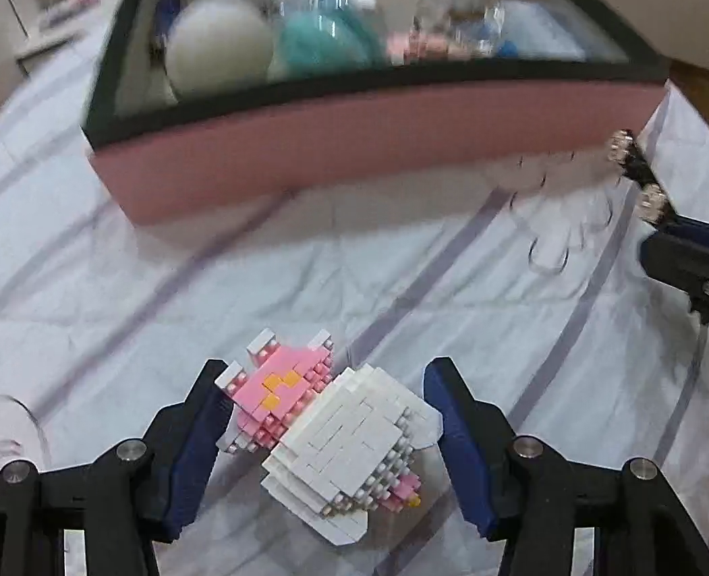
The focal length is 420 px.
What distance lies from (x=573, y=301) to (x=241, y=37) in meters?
0.166

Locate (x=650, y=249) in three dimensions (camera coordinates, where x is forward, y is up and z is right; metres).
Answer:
(0.137, 0.013, 0.121)

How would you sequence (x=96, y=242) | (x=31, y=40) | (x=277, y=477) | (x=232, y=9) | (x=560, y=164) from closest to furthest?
(x=277, y=477), (x=232, y=9), (x=96, y=242), (x=560, y=164), (x=31, y=40)

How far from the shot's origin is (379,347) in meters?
0.144

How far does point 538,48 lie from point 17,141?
12.19 inches

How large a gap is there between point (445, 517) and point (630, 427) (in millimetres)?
83

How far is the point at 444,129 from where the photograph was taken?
16.1 cm

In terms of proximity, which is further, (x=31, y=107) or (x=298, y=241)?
(x=31, y=107)

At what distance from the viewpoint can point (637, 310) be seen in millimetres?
153

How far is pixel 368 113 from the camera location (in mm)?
145

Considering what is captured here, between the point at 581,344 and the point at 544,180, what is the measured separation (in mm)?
81

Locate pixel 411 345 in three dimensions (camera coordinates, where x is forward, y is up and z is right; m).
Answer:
(0.145, -0.020, 0.020)

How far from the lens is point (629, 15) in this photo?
4.109 feet

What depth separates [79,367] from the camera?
13.2 centimetres

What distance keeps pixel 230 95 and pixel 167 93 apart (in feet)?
0.328

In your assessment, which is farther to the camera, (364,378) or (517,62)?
(517,62)

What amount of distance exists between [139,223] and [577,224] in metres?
0.196

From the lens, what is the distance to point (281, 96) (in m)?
0.128

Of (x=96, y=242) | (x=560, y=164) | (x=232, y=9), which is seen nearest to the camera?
(x=232, y=9)

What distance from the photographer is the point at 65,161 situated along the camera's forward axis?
17.4 cm

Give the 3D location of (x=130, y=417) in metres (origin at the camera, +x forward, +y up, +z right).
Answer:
(0.127, -0.047, -0.078)

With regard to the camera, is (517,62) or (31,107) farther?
(31,107)

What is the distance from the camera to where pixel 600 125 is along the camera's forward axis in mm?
180
